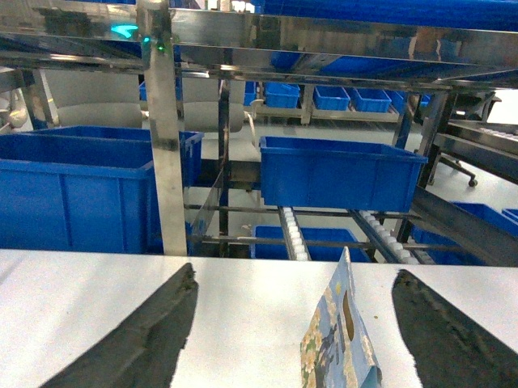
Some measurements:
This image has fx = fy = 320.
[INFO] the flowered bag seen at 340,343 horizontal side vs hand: right
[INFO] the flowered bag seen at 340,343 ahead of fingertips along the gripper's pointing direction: 103 millimetres
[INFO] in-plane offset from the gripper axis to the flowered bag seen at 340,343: right 55 millimetres and down 177 millimetres
